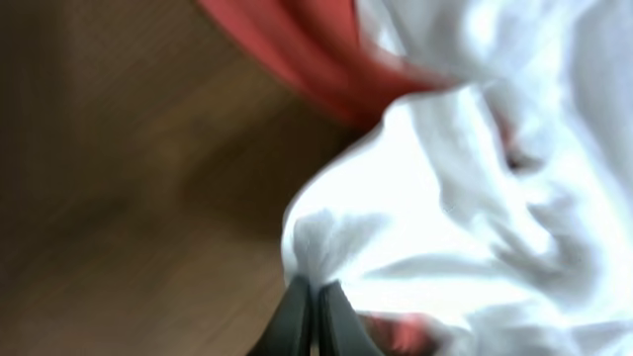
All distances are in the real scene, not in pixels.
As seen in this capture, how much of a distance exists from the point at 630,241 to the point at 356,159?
5.67 inches

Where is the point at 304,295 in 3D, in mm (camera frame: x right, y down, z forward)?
(-2, 30, 80)

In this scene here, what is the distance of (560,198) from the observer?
0.153m

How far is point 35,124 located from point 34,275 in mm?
69

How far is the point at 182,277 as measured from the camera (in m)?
0.152

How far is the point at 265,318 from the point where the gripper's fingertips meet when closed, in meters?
0.075

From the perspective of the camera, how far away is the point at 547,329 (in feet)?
0.527

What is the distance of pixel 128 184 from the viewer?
14.6 cm

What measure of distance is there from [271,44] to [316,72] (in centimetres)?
2.4

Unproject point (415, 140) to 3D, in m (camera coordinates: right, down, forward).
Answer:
(0.046, -0.016, 0.145)

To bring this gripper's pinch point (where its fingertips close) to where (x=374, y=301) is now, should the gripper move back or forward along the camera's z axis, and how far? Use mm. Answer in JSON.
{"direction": "forward", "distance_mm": 52}

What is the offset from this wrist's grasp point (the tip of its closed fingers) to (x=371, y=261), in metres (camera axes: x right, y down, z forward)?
(0.026, 0.003, 0.049)

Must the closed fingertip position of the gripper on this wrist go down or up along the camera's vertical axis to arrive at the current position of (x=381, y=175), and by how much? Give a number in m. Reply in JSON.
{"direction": "up", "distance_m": 0.035}

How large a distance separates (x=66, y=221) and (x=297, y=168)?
4.26 inches

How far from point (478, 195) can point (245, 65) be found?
0.403 feet

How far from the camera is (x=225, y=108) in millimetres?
147

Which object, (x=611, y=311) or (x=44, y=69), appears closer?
(x=44, y=69)

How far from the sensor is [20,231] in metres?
0.144

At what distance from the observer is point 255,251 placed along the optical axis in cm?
15.3

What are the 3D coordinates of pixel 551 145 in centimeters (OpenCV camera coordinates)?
(11.4, -1.5, 15.3)

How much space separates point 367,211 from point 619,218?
12.8 cm

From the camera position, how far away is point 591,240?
15.4 centimetres

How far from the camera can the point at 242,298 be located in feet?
0.506
